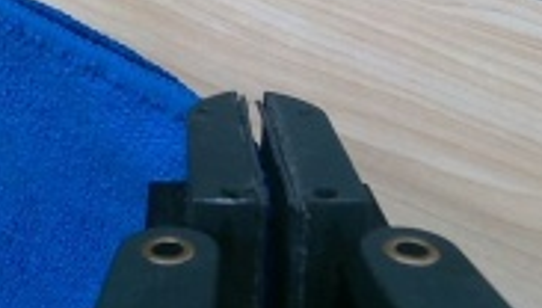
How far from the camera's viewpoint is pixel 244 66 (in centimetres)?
28.6

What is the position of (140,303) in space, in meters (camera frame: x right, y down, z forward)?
(-0.012, 0.014, 0.060)

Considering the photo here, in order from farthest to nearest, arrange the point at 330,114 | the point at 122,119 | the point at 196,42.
the point at 196,42 → the point at 330,114 → the point at 122,119

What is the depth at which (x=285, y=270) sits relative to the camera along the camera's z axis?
0.080 meters

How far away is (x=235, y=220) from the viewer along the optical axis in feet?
0.249

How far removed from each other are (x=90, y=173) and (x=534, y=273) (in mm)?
173

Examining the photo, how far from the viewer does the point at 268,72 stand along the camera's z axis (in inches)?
11.19

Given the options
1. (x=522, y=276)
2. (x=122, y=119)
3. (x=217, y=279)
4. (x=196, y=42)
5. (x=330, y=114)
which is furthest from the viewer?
(x=196, y=42)

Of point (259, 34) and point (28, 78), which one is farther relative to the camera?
point (259, 34)

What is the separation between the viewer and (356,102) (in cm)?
27.4

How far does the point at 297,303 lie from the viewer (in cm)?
7.9

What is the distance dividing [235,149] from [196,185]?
0.011 meters

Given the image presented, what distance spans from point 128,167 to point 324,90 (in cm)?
17.8

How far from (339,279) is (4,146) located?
0.074 m

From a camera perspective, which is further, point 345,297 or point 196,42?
point 196,42

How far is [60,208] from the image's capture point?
115mm

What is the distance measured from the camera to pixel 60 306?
0.112m

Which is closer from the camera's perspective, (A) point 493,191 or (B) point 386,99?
(A) point 493,191

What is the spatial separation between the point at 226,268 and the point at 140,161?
37mm

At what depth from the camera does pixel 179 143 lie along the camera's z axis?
0.105 m

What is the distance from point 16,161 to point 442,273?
84 mm

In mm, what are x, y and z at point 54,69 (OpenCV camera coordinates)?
(-40, -16, 116)

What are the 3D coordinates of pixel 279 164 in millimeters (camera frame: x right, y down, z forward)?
(1, 1, 87)
